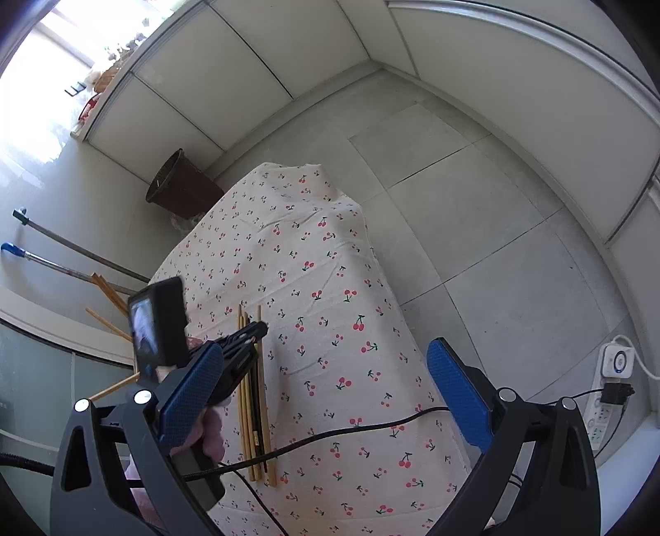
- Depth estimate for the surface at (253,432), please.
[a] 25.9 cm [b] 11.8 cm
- [a]
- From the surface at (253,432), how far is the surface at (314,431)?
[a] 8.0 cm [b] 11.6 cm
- [a]
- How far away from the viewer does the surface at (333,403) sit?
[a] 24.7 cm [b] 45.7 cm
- [a]
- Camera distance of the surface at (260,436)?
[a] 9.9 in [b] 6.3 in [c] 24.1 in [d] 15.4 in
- [a]
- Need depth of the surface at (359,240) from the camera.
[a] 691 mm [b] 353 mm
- [b]
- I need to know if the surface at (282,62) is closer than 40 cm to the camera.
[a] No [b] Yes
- [a]
